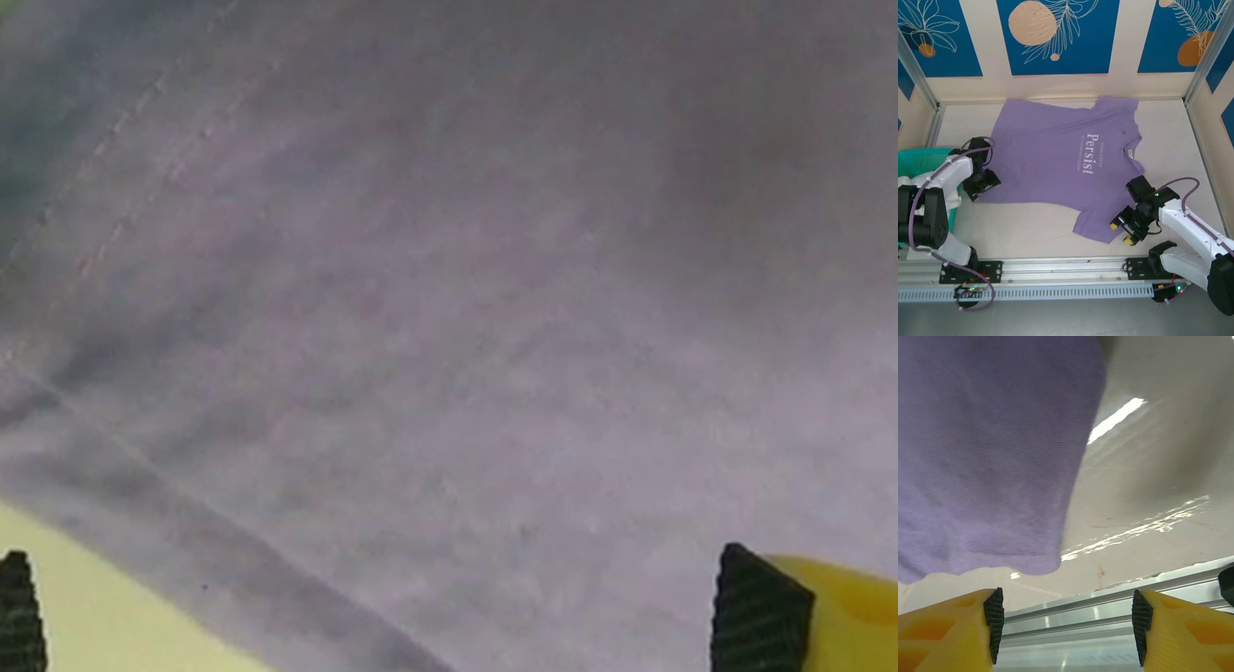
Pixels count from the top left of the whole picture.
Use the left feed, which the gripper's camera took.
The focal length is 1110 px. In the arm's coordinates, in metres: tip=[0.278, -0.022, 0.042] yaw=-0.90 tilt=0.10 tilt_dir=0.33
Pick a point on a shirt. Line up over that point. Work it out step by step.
Shirt: pixel (635, 93)
Where the gripper would land: (363, 440)
Gap right in the image ≈ 0.026 m
Gap up in the image ≈ 0.038 m
Image right, in the arm's axes = (cos(yaw), sin(yaw)) = (cos(-0.90), sin(-0.90)) = (0.622, -0.783)
Image up, in the arm's axes = (-sin(yaw), cos(yaw)) = (0.783, 0.622)
Move = gap right × image right + gap up × image up = 0.026 × (0.622, -0.783) + 0.038 × (0.783, 0.622) = (0.046, 0.003) m
Goal = tip + move = (0.278, -0.022) + (0.046, 0.003) = (0.324, -0.019) m
Distance to move = √(0.046² + 0.003²) = 0.046 m
Lined up before moving (within 0.02 m)? 0.046 ≥ 0.02, so no
